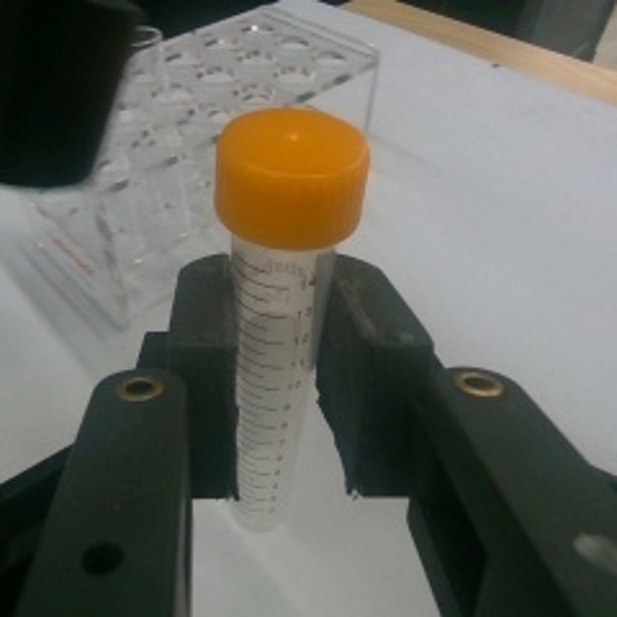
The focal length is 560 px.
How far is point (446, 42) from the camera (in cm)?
47.3
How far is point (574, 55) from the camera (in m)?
1.639
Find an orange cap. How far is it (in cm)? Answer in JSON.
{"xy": [291, 150], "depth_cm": 6.7}
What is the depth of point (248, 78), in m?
0.245
